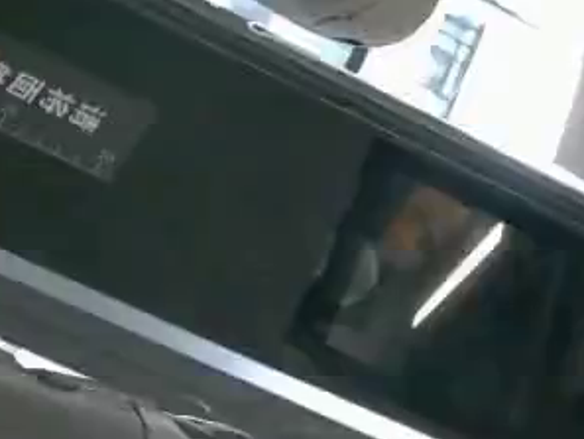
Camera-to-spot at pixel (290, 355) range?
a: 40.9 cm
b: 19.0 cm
a: 40.9 cm
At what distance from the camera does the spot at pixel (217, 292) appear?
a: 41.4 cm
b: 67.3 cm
a: 41.4 cm
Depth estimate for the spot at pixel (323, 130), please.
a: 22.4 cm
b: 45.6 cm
b: 45.6 cm
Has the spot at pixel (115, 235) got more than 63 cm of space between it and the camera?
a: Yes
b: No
b: No
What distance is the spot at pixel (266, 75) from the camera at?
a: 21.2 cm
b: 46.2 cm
b: 46.2 cm
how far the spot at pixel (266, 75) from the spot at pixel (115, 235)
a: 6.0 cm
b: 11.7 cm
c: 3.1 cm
b: 11.7 cm
